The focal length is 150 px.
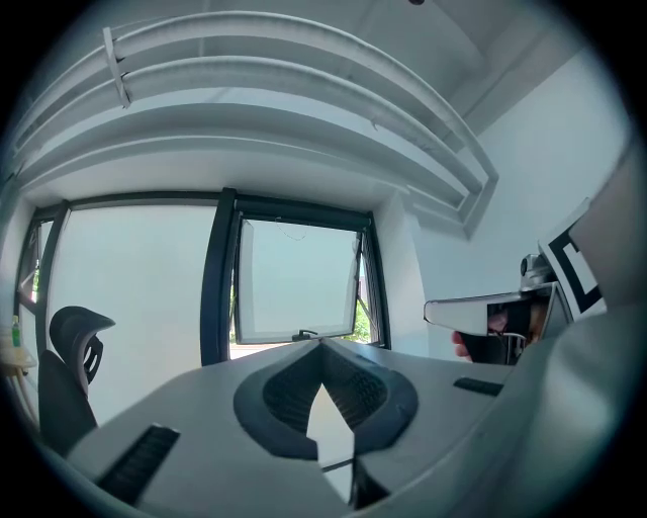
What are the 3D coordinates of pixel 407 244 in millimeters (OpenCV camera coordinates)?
(448, -71, 759)

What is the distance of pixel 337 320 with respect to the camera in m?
1.07

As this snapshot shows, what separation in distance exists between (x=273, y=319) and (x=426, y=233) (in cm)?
114.0

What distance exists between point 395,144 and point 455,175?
0.69 metres

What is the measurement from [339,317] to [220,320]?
2.543 feet

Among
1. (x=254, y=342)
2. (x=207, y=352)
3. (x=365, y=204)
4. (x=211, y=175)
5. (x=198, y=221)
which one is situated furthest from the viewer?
(x=365, y=204)

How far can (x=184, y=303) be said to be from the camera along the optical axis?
641mm

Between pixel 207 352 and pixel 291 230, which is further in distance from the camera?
pixel 291 230

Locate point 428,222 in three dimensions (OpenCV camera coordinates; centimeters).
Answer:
(73.3, -25.2, 94.6)

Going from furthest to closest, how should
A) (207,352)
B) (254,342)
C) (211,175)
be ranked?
1. (254,342)
2. (211,175)
3. (207,352)

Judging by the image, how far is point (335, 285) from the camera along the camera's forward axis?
1063mm

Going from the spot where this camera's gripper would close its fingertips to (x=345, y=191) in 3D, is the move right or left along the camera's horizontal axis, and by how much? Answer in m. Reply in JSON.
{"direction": "right", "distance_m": 0.117}

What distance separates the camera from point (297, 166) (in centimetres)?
66.9

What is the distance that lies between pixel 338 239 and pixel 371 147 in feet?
2.08

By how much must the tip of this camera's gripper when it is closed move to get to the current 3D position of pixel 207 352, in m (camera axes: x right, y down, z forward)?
(-0.509, 0.355, 0.388)

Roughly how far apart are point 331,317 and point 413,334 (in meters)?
0.57

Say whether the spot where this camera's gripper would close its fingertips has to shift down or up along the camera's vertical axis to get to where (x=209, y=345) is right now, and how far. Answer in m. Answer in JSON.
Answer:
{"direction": "down", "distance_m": 0.325}

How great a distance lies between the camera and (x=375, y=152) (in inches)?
31.95

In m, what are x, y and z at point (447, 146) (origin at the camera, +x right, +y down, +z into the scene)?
(0.820, -0.744, 0.716)

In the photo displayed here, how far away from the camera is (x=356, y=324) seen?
3.574 ft

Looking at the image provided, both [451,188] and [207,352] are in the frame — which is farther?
[451,188]

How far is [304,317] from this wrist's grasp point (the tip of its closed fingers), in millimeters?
958

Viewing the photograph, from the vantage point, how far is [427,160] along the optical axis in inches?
33.02

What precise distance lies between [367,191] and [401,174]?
39.8 cm

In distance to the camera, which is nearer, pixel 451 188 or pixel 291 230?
pixel 291 230

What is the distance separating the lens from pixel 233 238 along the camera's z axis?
0.71m

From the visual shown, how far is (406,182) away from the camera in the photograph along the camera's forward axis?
3.223 feet
